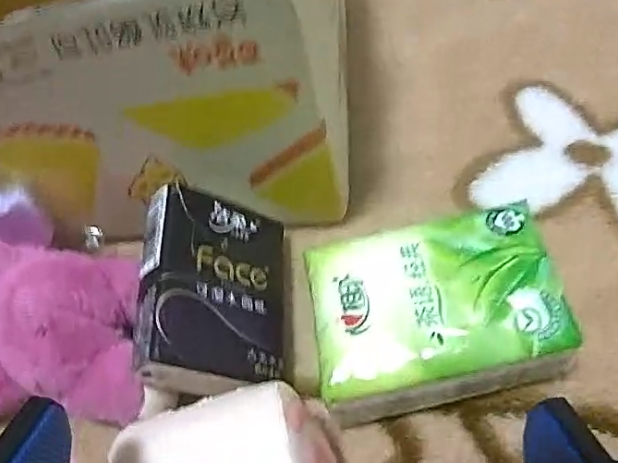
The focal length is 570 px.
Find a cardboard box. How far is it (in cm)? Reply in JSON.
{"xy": [133, 23], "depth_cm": 13.8}
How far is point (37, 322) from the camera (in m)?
0.166
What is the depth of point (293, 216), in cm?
21.1
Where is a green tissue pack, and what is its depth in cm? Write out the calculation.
Pixel: (441, 311)
Edges: (317, 340), (562, 284)
Apparent size = √((562 − 317)² + (340 − 284)²) = 251 px
True size ≈ 7.2 cm
Depth = focal length × true size ÷ apparent size = 570 × 7.2 ÷ 251 = 16.4 cm
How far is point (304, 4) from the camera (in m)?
0.142
